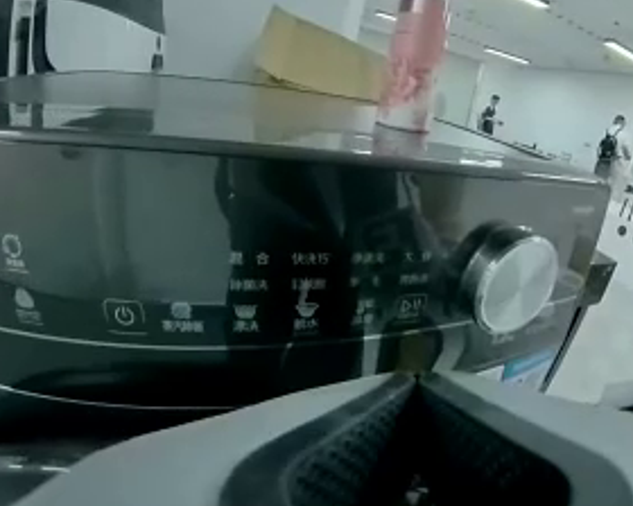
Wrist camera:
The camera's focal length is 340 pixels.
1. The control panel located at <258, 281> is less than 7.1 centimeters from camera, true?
No.
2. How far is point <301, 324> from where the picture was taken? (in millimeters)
It's roughly 168 millimeters from the lens.
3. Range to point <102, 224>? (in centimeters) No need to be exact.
That's 14 centimeters.
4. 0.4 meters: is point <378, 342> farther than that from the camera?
No.
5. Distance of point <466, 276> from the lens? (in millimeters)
171 millimeters or so.
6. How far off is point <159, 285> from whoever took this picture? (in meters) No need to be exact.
Close to 0.15 meters.
